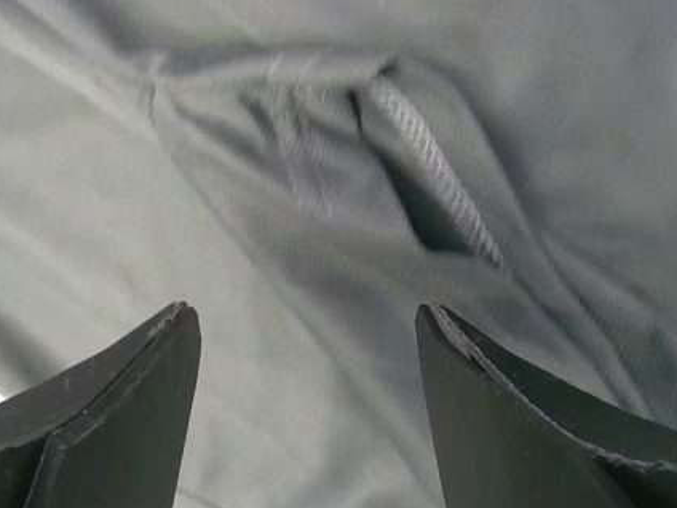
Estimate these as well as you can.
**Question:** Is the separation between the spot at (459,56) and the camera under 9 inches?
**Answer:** Yes

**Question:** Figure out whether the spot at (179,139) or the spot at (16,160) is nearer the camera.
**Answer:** The spot at (179,139)

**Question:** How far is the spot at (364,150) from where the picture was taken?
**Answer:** Approximately 6.5 inches

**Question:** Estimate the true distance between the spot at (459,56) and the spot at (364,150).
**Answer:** Approximately 1.4 inches

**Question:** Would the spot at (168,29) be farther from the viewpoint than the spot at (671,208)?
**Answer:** Yes

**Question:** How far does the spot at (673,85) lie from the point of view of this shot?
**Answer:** Approximately 5.2 inches

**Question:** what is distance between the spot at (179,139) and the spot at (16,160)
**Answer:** Approximately 3.0 inches

